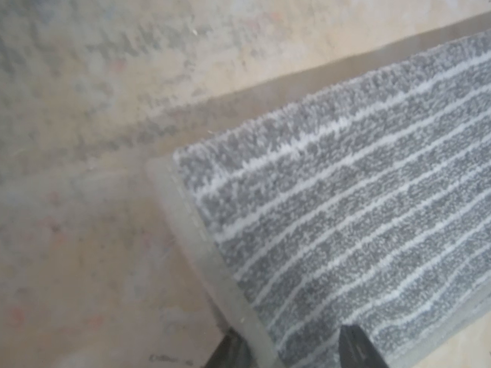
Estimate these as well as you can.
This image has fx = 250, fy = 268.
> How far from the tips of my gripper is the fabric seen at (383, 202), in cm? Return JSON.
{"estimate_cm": 6.0}
